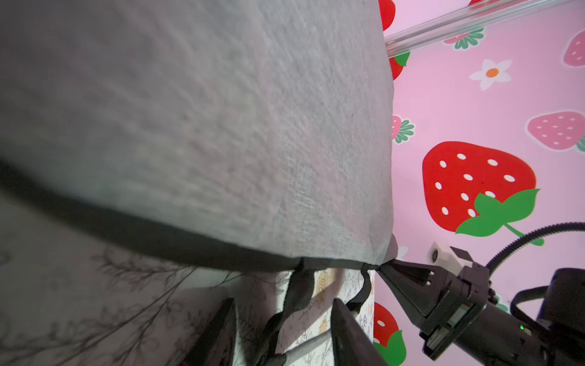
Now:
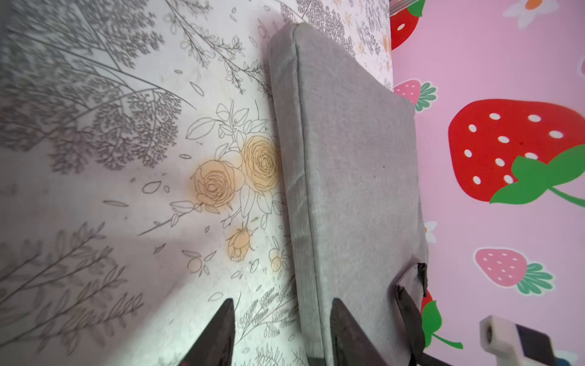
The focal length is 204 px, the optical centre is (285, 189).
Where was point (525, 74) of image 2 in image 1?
[485, 126]
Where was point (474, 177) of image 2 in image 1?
[443, 208]
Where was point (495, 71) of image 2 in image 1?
[462, 119]
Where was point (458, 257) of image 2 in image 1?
hidden
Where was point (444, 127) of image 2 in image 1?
[419, 160]
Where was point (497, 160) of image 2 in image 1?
[463, 195]
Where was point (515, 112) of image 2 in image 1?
[477, 155]
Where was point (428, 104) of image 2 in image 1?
[406, 138]
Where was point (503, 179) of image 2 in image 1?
[467, 212]
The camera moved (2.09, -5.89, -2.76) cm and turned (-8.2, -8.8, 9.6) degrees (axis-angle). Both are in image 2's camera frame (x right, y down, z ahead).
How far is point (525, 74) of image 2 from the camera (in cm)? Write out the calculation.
In image 1: (485, 126)
Lens distortion: small, but non-square pixels can throw off triangulation
Estimated depth ≈ 34.6 cm
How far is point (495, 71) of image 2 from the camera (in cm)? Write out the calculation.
In image 1: (462, 119)
Lens distortion: small, but non-square pixels can throw off triangulation
Estimated depth ≈ 37.0 cm
